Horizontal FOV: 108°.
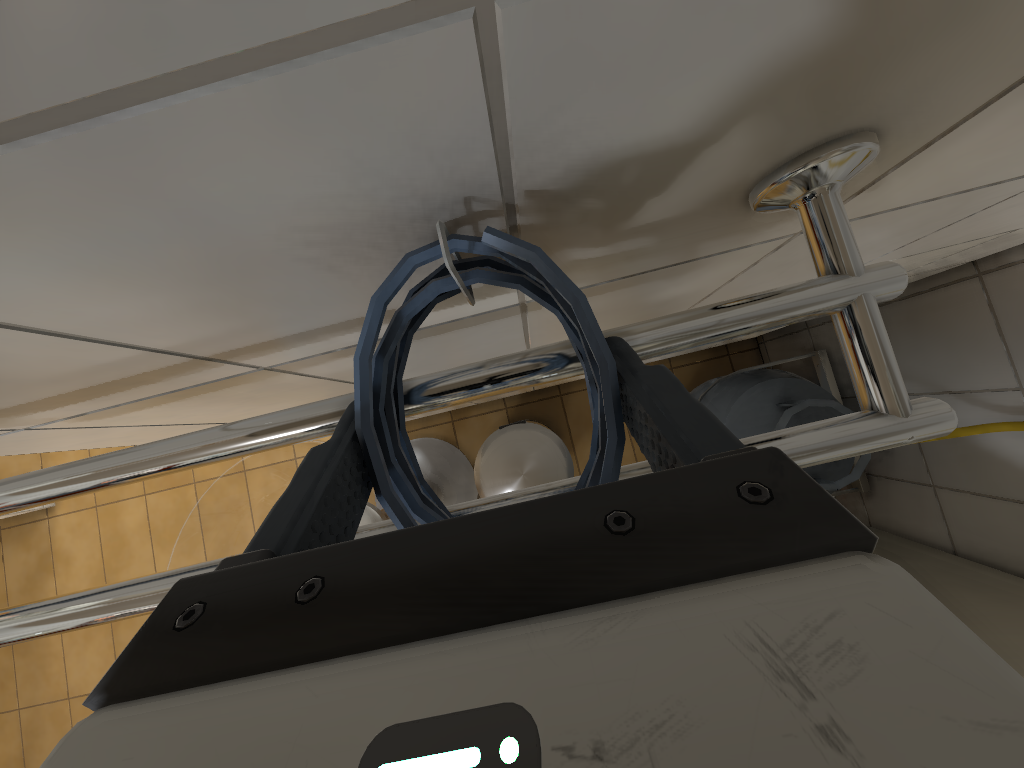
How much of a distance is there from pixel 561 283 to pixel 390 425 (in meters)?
0.084

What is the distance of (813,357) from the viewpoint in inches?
39.66

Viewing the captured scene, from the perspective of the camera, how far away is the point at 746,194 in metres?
0.182

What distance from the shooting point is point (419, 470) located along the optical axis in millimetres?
154

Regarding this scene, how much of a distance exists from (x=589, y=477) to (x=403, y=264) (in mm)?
98

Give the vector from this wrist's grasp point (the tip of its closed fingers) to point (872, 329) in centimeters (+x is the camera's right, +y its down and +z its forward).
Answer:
(16.3, -2.5, 0.6)

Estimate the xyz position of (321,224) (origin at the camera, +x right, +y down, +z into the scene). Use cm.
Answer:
(-6.6, -5.5, 12.8)

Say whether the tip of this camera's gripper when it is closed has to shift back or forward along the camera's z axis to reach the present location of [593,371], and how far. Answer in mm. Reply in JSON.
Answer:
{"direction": "back", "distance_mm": 25}

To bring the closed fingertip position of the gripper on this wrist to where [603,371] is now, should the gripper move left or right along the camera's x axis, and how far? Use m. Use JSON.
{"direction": "right", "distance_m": 0.038}

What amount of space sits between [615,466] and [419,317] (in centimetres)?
10.0

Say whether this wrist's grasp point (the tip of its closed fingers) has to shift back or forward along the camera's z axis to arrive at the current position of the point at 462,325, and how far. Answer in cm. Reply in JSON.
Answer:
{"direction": "forward", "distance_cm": 13.8}

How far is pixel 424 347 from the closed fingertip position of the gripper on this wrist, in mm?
195

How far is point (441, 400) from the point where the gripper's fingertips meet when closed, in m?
0.029

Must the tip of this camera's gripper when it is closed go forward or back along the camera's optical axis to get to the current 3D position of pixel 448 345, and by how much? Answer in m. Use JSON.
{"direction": "forward", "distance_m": 0.193}

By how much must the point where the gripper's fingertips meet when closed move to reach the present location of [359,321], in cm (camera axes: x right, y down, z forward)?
(-8.5, -4.0, 7.6)

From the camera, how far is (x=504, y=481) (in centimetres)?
89.8

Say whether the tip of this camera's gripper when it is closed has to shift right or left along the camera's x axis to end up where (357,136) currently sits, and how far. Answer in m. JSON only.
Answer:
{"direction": "left", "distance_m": 0.031}

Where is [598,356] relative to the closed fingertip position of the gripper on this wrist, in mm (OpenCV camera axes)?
(36, -10, -36)

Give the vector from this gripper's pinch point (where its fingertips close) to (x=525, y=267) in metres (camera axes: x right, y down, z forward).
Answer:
(0.014, -0.043, -0.023)

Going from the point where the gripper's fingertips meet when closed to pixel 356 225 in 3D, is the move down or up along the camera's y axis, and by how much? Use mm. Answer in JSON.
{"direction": "up", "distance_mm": 59}
